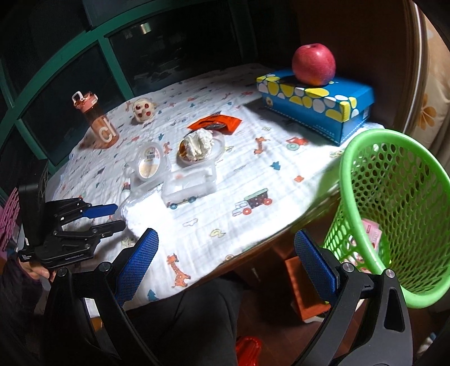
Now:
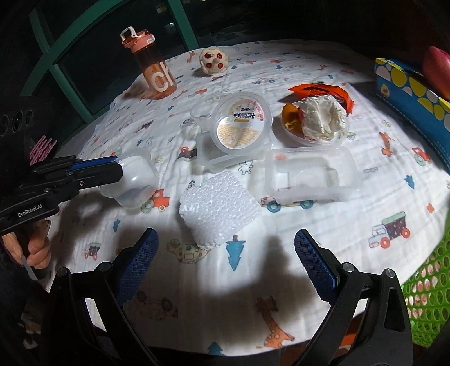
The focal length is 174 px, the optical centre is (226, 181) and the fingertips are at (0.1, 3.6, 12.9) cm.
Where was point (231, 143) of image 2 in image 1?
[146, 174]
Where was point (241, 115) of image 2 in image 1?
[149, 156]
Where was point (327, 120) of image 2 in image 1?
[197, 146]
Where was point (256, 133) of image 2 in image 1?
[156, 166]
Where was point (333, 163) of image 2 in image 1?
[211, 171]
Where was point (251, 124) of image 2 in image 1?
[154, 161]
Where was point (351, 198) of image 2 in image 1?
[219, 189]
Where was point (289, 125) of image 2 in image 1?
[182, 154]
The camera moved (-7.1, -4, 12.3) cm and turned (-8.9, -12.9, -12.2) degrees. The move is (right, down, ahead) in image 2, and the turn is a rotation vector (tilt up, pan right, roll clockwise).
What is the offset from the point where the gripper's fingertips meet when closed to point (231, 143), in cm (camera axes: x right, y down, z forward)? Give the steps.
Same point in image 1: (146, 174)
Lens distortion: too large to triangulate
Depth ≈ 17.8 cm
Right of the camera = (x − centre x) × depth ÷ focal length = (231 − 226) × 17.8 ÷ 174 = 0.5 cm
Down from the camera = (y − centre y) × depth ÷ focal length = (143 − 181) × 17.8 ÷ 174 = -3.9 cm
Offset = (right, down, depth) − fingertips = (0.5, -3.9, 17.8) − (0.1, 3.6, 12.9) = (0.4, -7.5, 4.9) cm
Is that point where the fingertips would close? no
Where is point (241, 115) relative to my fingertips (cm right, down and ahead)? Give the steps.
Same point in image 1: (149, 156)
Lens distortion: too large to triangulate
Depth ≈ 17.8 cm
Right of the camera ≈ 1.6 cm
Down from the camera ≈ -7.2 cm
Offset = (right, down, depth) − fingertips = (1.6, -7.2, 17.8) − (0.1, 3.6, 12.9) = (1.5, -10.8, 4.9) cm
Is that point where the fingertips would close? no
